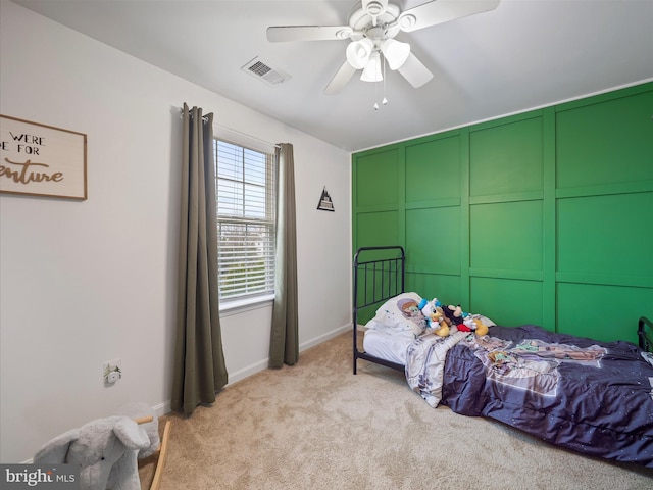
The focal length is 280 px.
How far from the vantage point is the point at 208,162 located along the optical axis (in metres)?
2.07

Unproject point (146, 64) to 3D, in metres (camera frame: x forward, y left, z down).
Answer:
(1.86, 1.21, -1.21)

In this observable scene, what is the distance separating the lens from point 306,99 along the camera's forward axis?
2.32m

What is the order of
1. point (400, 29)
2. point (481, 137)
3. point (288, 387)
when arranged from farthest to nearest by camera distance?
1. point (481, 137)
2. point (288, 387)
3. point (400, 29)

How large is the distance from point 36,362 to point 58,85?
4.94 feet

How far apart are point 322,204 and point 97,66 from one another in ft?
7.10

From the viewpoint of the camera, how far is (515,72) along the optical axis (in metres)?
1.98

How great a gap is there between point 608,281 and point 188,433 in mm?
3289

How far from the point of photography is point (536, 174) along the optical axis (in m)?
2.52

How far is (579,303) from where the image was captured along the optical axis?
234 centimetres

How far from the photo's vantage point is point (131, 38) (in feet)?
5.38

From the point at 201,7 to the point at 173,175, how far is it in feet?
3.37

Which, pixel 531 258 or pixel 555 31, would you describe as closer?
pixel 555 31

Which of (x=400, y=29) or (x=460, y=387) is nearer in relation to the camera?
(x=400, y=29)

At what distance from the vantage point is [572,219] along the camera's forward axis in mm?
2357

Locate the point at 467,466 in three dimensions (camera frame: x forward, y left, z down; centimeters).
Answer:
(148, -76, 118)

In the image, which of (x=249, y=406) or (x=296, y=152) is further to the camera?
(x=296, y=152)

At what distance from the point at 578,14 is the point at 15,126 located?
297cm

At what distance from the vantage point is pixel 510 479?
1394mm

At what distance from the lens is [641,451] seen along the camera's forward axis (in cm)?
139

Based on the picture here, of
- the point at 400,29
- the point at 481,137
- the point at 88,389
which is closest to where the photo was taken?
the point at 400,29

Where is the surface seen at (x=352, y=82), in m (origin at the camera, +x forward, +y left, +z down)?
(2.07, -0.19, -1.22)

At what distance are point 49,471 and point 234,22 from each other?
2087mm
